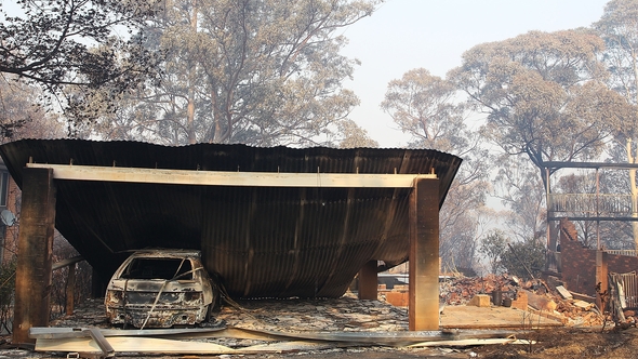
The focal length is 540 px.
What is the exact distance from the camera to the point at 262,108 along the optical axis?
3181 cm

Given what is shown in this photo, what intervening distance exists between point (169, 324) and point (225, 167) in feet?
8.55

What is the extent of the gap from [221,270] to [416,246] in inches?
152

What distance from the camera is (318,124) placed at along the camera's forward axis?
34.7m

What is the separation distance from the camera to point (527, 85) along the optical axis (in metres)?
36.2

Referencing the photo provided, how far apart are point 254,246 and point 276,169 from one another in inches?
70.7

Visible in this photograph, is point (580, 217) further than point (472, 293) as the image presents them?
Yes

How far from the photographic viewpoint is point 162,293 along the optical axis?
8461mm

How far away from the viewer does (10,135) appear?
12.1 metres

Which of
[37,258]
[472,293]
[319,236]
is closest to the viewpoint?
[37,258]

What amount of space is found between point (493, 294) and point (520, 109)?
25646mm

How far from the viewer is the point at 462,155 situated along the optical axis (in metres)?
43.0

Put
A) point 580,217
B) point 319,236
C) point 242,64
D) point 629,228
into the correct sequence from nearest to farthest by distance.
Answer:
point 319,236
point 580,217
point 242,64
point 629,228

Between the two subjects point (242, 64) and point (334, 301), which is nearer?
point (334, 301)

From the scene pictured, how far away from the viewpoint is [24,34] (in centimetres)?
1198

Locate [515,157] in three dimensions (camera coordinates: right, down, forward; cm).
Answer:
(1599, -181, 4411)

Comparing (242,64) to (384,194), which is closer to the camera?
(384,194)

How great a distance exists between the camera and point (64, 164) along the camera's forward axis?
838cm

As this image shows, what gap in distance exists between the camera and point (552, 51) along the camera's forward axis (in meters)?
41.1

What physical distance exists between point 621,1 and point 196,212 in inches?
1880

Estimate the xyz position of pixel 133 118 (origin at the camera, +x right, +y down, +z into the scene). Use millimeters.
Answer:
(-11574, -3812, 33996)

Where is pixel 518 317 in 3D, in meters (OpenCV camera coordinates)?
(4.18, 2.89, 11.31)

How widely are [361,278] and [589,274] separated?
12.6m
